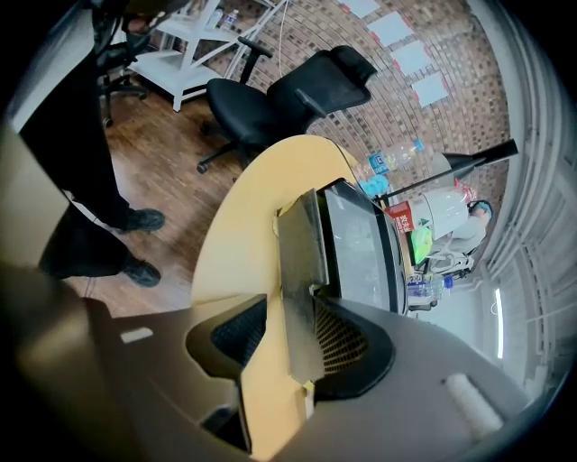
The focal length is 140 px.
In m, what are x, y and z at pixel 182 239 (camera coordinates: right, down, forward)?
(-0.598, 0.058, 0.641)

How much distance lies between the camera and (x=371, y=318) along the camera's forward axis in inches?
2.38

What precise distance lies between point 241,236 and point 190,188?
0.873 meters

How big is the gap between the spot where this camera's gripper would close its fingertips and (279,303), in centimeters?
2.9

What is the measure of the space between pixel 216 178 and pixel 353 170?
0.855 metres

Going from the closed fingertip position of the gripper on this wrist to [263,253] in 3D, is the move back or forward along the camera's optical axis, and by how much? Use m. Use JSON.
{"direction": "forward", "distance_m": 0.024}

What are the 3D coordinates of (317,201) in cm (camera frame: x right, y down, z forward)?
(2.6, -2.6, 12.5)

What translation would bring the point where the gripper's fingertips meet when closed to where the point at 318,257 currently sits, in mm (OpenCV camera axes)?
(30, -30, 3)

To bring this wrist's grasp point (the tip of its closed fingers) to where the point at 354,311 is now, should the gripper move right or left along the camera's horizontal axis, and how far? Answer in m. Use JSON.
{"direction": "right", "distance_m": 0.047}

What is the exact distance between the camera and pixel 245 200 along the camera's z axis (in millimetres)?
131

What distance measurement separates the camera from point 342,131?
1083 millimetres

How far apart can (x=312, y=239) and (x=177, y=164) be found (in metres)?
1.029

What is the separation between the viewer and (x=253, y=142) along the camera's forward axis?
57.1cm

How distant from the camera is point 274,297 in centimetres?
12.5

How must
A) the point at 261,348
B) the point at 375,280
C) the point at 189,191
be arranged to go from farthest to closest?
the point at 189,191
the point at 375,280
the point at 261,348

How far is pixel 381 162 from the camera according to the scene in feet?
1.069

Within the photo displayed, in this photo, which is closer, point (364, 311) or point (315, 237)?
point (364, 311)

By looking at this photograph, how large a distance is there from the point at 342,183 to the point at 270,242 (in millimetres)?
88

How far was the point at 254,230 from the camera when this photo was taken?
0.130m

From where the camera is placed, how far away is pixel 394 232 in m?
0.241

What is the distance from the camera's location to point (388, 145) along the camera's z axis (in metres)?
1.023

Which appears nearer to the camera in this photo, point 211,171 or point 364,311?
point 364,311

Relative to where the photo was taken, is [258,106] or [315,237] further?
[258,106]

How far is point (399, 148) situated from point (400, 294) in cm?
38.7

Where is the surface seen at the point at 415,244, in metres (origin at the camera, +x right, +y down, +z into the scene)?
(0.397, 0.048, 0.345)

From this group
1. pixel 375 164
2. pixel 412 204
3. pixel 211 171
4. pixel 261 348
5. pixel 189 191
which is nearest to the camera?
pixel 261 348

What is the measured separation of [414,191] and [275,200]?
189.0cm
